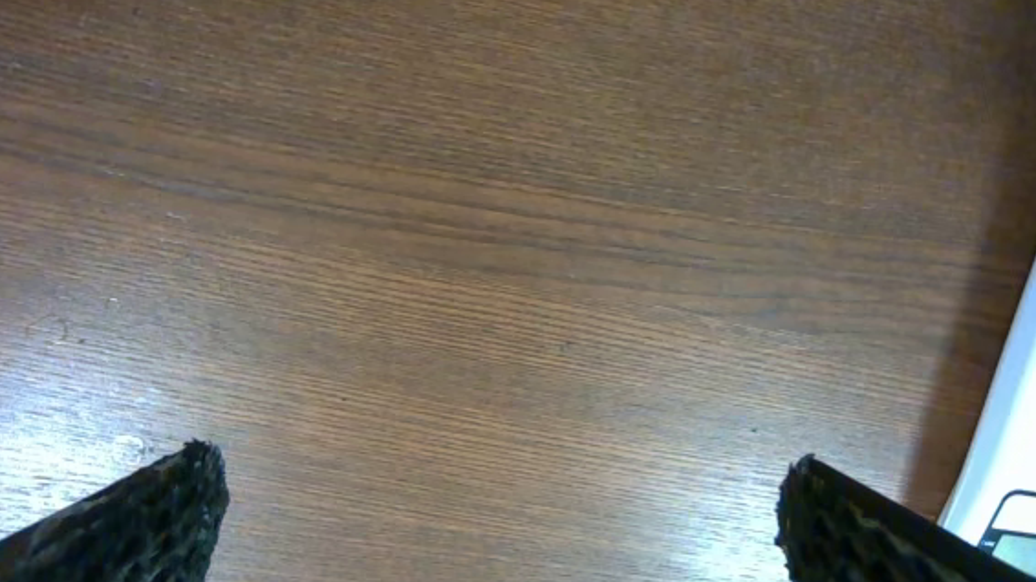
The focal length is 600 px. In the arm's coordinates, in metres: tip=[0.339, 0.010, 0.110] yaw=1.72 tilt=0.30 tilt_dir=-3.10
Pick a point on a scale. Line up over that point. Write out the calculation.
Scale: pixel (1022, 502)
Where the gripper would land: (500, 320)
Offset right in the image ≈ 0.189 m
Offset up in the image ≈ -0.064 m
Image right, in the arm's axes = (cos(yaw), sin(yaw)) = (cos(1.72), sin(1.72)) = (-0.149, 0.989)
Image up, in the arm's axes = (-sin(yaw), cos(yaw)) = (-0.989, -0.149)
Move = offset right * image right + offset up * image up = 0.189 * (-0.149, 0.989) + (-0.064) * (-0.989, -0.149) = (0.035, 0.196) m
Target = tip + move = (0.339, 0.010) + (0.035, 0.196) = (0.374, 0.206) m
Length of the move = sqrt(0.035^2 + 0.196^2) = 0.199 m
Already lined up (within 0.02 m)? 0.199 >= 0.02, so no
